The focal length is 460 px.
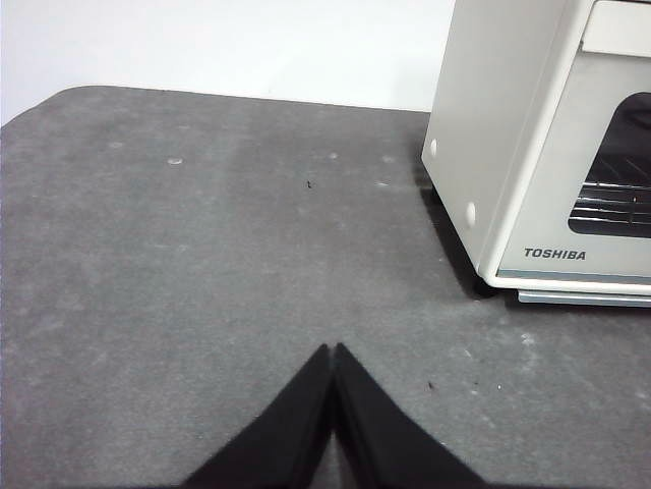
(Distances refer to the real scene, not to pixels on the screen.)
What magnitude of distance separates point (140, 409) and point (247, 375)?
0.057m

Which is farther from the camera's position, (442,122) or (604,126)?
(442,122)

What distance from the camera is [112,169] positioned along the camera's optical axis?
18.13 inches

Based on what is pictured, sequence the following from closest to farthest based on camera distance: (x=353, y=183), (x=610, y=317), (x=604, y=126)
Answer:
1. (x=604, y=126)
2. (x=610, y=317)
3. (x=353, y=183)

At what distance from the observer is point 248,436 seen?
80 mm

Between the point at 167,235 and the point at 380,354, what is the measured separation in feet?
0.652

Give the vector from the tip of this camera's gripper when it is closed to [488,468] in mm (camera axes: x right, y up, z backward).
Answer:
(76, -80, -106)

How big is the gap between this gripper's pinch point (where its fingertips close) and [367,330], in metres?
0.182

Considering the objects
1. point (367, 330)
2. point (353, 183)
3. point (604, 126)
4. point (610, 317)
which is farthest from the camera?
point (353, 183)

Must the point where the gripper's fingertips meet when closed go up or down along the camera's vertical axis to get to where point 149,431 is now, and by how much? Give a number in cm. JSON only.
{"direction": "down", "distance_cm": 6.2}

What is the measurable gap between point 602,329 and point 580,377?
58 millimetres

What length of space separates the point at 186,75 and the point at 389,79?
0.967ft

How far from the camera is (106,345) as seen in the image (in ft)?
0.895

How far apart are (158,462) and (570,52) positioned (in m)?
0.276

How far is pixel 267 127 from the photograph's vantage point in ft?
1.957

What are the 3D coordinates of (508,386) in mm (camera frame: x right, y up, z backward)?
(103, -84, -274)

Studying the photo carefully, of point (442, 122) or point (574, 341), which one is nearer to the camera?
point (574, 341)

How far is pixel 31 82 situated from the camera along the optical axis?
2.187ft

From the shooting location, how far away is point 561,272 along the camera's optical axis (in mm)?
307

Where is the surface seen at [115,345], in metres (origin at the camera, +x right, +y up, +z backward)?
(-0.128, -0.059, -0.273)

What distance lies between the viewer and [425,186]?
494 mm

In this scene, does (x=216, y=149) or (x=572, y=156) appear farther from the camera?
(x=216, y=149)

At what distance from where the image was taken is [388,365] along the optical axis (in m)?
0.279

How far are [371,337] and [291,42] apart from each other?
50.1 centimetres

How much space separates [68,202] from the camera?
40.1cm

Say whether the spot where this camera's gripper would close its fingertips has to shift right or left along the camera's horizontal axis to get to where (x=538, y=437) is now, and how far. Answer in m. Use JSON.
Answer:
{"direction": "right", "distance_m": 0.108}

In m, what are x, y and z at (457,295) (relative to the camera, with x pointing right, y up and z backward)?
(0.092, -0.038, -0.341)
